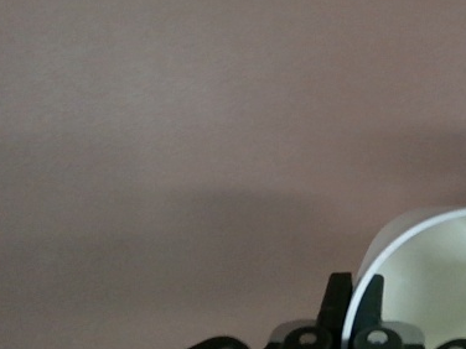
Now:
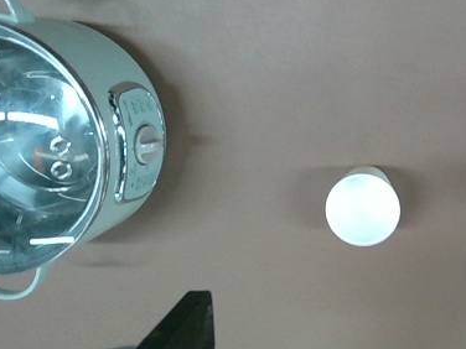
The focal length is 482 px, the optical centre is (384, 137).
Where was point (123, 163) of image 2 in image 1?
out of view
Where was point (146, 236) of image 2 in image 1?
out of view
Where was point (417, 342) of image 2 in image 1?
out of view
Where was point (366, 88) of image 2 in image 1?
[168, 206]
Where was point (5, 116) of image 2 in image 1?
out of view
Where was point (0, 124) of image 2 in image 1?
out of view
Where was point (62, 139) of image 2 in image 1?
out of view
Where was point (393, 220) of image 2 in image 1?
out of view
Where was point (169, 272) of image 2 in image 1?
out of view
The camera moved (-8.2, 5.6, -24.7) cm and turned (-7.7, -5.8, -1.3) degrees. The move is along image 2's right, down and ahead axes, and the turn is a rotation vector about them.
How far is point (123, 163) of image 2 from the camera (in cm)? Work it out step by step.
Match in image 1: out of view, so can't triangulate
Depth by eye ~ 45.5 cm
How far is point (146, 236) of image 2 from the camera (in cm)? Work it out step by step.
Match in image 1: out of view, so can't triangulate
Depth by eye ~ 59.0 cm
